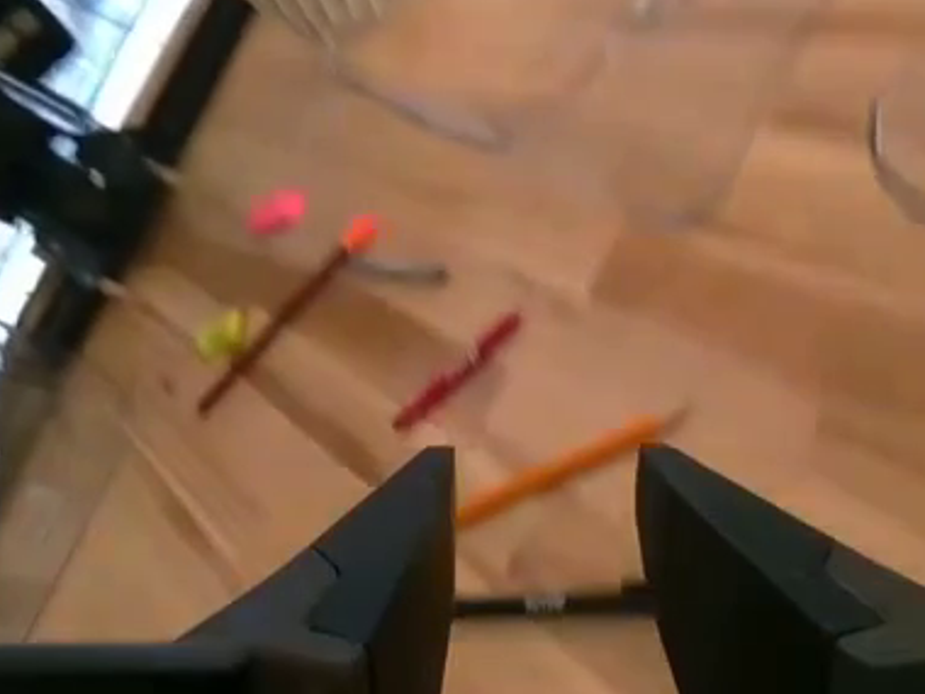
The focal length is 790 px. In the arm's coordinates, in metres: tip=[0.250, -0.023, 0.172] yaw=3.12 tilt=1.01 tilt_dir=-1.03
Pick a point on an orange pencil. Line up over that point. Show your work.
Orange pencil: at (575, 463)
Going straight down, the gripper lands at: (920, 609)
Gap right in the picture ≈ -0.117 m
Gap up in the picture ≈ 0.067 m
Picture right, in the arm's axes = (cos(yaw), sin(yaw)) = (cos(3.12), sin(3.12)) = (-1.000, 0.022)
Picture up, in the arm's axes = (-sin(yaw), cos(yaw)) = (-0.022, -1.000)
Move = gap right × picture right + gap up × picture up = -0.117 × (-1.000, 0.022) + 0.067 × (-0.022, -1.000) = (0.116, -0.070) m
New position = tip + move = (0.250, -0.023) + (0.116, -0.070) = (0.366, -0.093) m
Distance to move = √(0.116² + (-0.070)²) = 0.135 m
Already lined up (within 0.02 m)? 0.135 ≥ 0.02, so no
